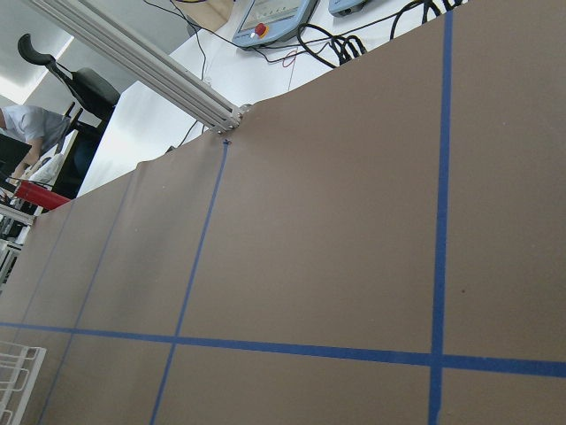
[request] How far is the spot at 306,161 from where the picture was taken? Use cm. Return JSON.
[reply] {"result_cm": 55.5}
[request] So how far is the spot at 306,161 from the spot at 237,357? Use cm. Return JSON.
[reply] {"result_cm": 26.6}
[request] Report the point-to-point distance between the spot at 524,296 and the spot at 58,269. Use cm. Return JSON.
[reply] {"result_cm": 110.3}
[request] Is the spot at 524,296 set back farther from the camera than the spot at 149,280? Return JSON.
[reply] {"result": false}
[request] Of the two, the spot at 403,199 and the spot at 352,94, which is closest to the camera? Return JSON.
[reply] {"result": "spot at 403,199"}
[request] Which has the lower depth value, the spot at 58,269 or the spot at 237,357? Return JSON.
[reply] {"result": "spot at 237,357"}
